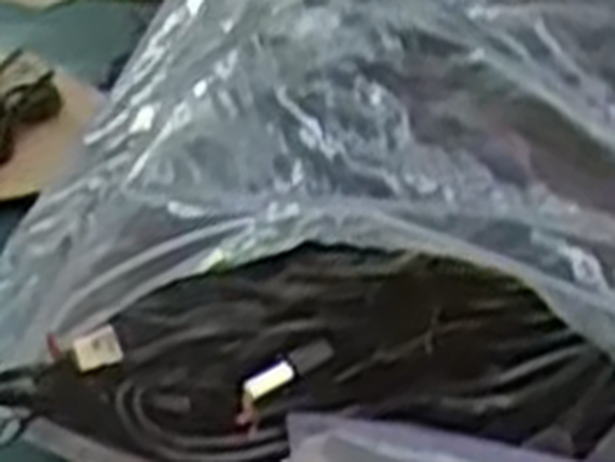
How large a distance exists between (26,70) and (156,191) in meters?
0.322

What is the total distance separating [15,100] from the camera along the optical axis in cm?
66.8

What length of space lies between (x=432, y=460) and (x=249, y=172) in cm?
8.9

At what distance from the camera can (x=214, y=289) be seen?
410mm

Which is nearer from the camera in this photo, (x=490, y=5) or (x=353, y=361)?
(x=353, y=361)

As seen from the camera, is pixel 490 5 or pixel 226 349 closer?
pixel 226 349

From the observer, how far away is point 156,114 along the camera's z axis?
1.538ft

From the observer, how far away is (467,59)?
1.435 ft

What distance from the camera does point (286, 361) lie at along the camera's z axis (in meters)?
0.413

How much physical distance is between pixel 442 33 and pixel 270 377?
0.104m

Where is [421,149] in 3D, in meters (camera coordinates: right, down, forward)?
(0.029, -0.021, 0.436)

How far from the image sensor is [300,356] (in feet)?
1.358

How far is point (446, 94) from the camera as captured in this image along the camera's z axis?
439 millimetres

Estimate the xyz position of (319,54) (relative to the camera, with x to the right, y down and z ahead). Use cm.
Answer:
(0.3, -4.8, 45.4)

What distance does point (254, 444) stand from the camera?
41.5 centimetres

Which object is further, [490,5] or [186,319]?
[490,5]

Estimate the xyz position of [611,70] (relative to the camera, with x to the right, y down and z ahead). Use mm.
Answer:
(82, -44, 465)

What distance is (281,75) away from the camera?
450 mm

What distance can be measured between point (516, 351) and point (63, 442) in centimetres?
11.5

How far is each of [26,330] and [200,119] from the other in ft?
0.248
